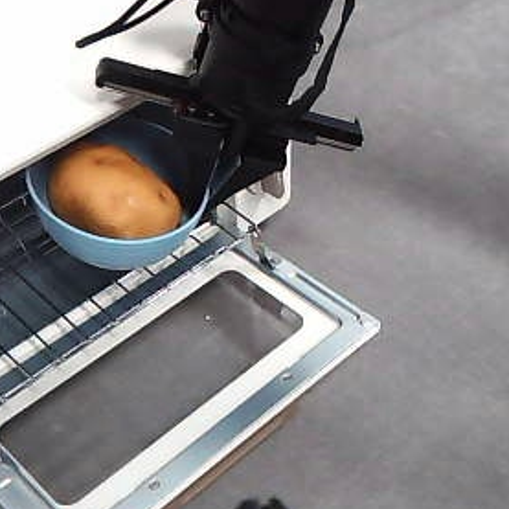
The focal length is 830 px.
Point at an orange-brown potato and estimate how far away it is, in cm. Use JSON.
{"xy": [105, 192], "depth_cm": 55.2}
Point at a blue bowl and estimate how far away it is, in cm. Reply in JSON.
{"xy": [149, 142], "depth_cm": 59.2}
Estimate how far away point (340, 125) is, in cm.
54.0
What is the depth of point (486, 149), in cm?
79.4
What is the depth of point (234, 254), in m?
0.691
